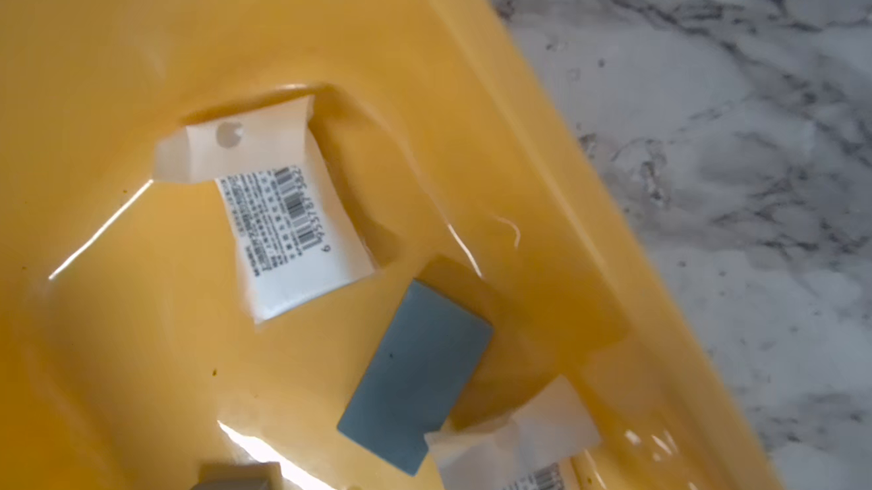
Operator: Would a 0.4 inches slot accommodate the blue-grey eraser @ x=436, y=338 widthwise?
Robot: Nope
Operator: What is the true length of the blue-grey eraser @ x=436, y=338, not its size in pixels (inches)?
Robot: 1.7 inches
